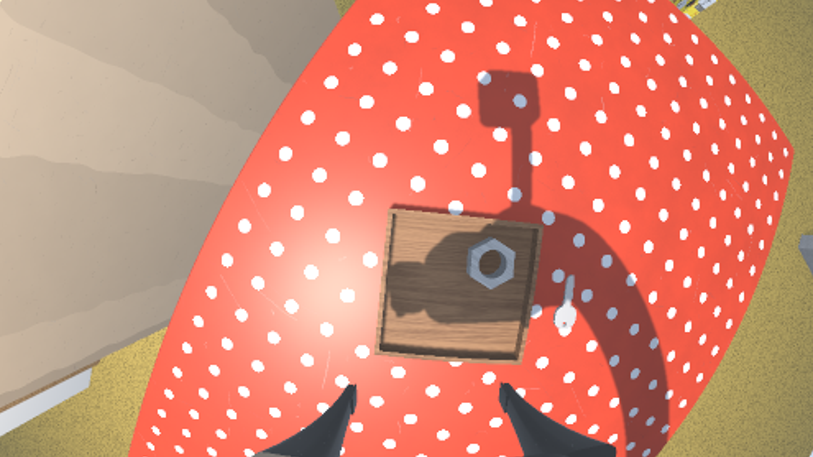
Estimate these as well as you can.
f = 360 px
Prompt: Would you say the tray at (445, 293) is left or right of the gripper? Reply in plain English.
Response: Compared with the jaws, the tray is off to the right.

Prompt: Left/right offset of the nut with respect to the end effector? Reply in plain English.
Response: I need to move sideways to line up with the nut, and the move is 5.8 centimetres to the right.

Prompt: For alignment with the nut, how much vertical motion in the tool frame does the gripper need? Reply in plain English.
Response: According to the wrist camera, the nut sits relative to the claw's center line at 5.3 centimetres up.

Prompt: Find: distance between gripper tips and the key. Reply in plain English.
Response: The key is located 15.2 centimetres from the end effector's fingertips.

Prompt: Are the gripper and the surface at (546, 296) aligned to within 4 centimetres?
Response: No

